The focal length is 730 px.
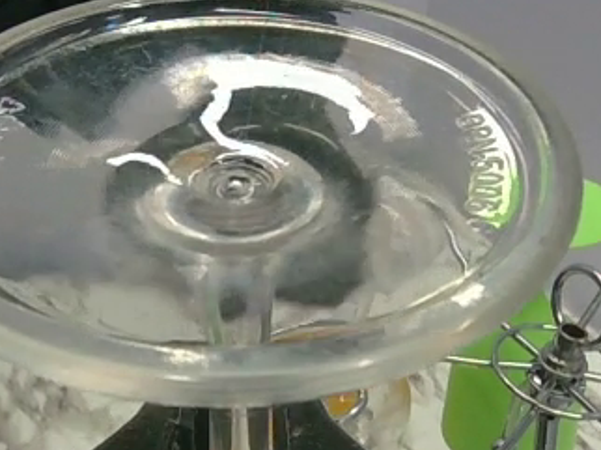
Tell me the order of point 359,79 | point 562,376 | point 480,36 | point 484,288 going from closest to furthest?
point 484,288, point 359,79, point 562,376, point 480,36

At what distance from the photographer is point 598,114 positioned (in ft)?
2.513

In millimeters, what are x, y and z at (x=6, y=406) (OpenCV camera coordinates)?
(-278, 171, 671)

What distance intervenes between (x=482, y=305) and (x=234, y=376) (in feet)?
0.112

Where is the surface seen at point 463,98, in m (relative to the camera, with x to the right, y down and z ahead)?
(0.029, -0.023, 0.135)

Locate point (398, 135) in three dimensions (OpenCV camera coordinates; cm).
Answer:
(1.7, -1.5, 13.0)

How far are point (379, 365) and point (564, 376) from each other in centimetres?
22.9

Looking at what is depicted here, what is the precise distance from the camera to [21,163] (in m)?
0.118

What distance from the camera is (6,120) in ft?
0.411

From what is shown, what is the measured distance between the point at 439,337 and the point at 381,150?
45 millimetres

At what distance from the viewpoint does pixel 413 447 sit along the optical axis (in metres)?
0.666

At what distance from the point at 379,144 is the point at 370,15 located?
0.039 m

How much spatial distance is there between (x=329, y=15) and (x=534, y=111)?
49mm

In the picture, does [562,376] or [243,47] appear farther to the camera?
[562,376]

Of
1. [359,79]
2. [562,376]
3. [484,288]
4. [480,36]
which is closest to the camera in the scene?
[484,288]

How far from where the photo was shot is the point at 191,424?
3.95 inches

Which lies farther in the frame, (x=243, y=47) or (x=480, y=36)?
(x=480, y=36)

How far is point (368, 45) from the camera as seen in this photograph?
5.86 inches

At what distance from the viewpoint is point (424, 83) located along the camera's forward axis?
13.9 cm

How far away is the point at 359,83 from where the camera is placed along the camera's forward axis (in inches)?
5.57

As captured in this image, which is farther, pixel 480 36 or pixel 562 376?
pixel 480 36

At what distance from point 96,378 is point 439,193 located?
6.2 cm

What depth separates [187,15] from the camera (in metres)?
0.153
